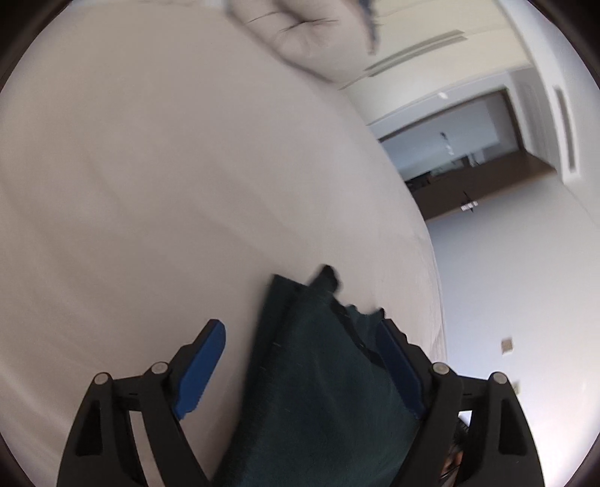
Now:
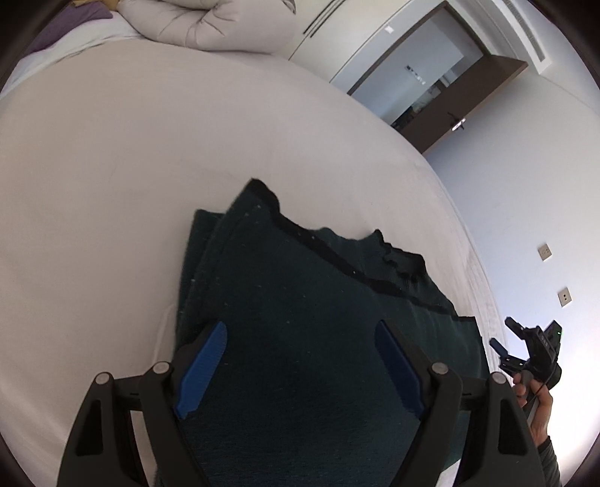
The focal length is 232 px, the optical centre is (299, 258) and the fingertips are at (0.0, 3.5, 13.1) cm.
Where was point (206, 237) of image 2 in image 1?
[286, 307]
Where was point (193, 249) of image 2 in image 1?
[268, 311]
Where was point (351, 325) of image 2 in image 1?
[354, 388]
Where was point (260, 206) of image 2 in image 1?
[328, 290]
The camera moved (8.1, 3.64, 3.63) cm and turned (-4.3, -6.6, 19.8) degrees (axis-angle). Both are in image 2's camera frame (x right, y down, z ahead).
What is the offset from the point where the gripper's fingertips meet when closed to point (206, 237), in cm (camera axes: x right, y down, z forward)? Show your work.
In image 1: (286, 307)
Lens distortion: small
With the camera's turn undone = (286, 307) rotated by (4.3, 6.6, -19.8) degrees = (326, 286)
Disparity in x = 326 - 206 = 120 px
Pixels from centre = 326 - 299 = 27 px
Depth = (focal length · move right - pixels from centre · move ahead) / disparity = (232 · 8.1 - 27 · 3.63) / 120 = (1879.2 - 98.01) / 120 = 1781.19 / 120 = 14.8 cm
Right of the camera ≈ -6.3 cm
Down from the camera ≈ -1.5 cm
Offset = (right, down, depth) - fingertips = (-6.3, -1.5, 14.8) - (0.0, 3.5, 13.1) = (-6.3, -5.0, 1.7) cm
If I closed now, would that point be between the fingertips? no
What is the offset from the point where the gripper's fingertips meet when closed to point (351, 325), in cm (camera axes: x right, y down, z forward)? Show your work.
In image 1: (354, 388)
Lens distortion: too large to triangulate
Depth by eye ≈ 16.8 cm
Right of the camera ≈ 4.0 cm
Down from the camera ≈ 5.1 cm
Offset = (right, down, depth) - fingertips = (4.0, 5.1, 16.8) - (0.0, 3.5, 13.1) = (4.0, 1.6, 3.7) cm
If I closed now, would that point be between the fingertips? no
